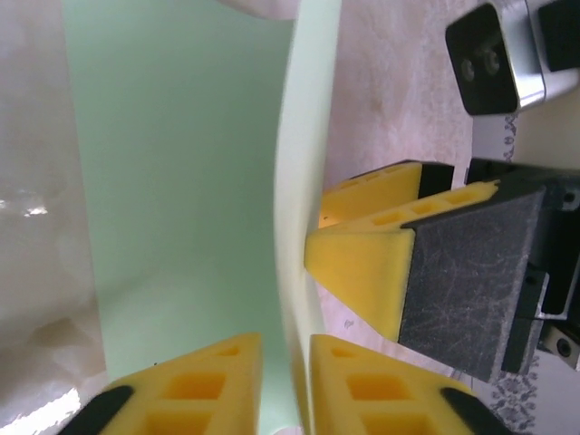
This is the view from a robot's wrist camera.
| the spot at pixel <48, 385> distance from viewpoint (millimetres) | 92 |
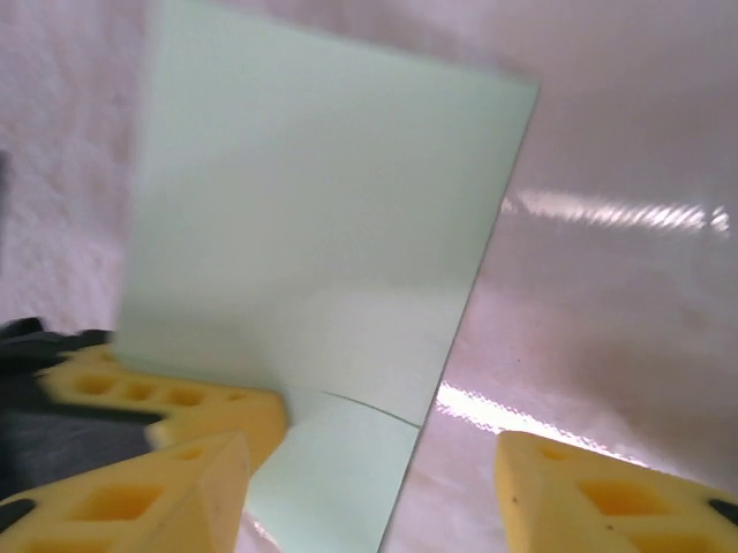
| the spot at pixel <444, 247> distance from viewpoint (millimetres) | 122 |
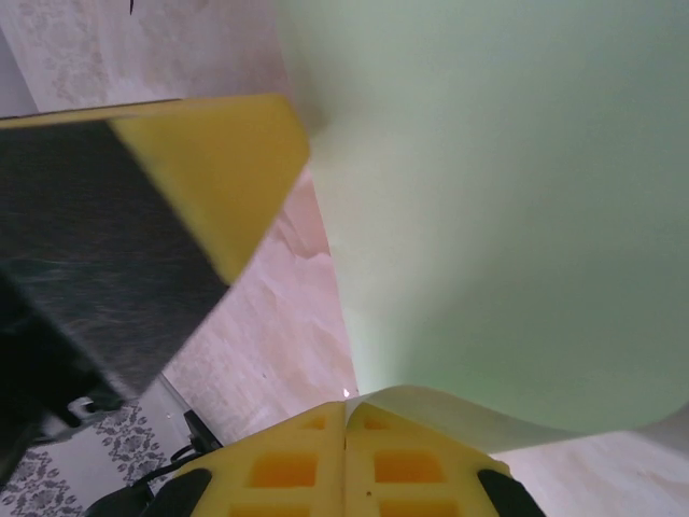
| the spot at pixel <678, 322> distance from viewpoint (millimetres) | 65 |
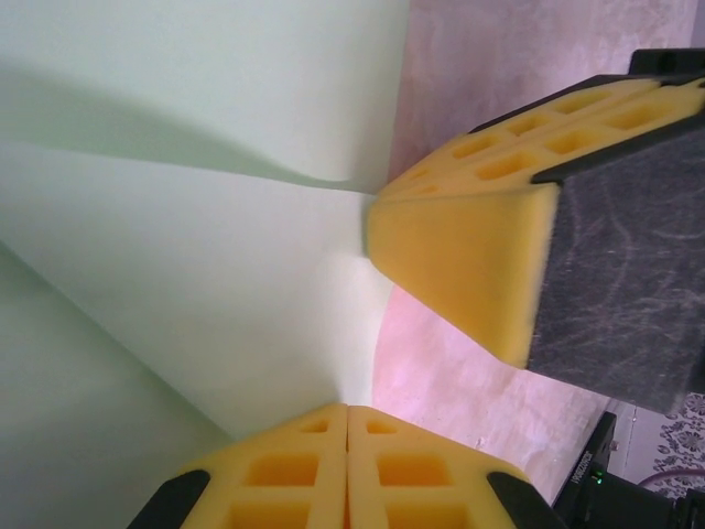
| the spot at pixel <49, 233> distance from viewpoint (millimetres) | 57 |
